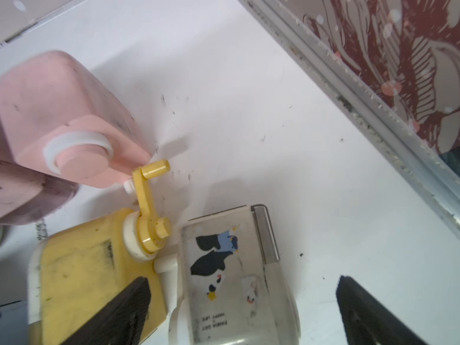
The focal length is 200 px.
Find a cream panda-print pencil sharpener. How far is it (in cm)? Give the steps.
Location: (234, 313)
Endpoints: (179, 278), (284, 278)
Apparent size = 284 − 179 = 105 px
True size ≈ 6.3 cm
Depth = focal length × true size ÷ apparent size = 200 × 6.3 ÷ 105 = 12.0 cm
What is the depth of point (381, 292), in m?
0.150
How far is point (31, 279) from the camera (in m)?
0.125
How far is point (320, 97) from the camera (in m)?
0.199
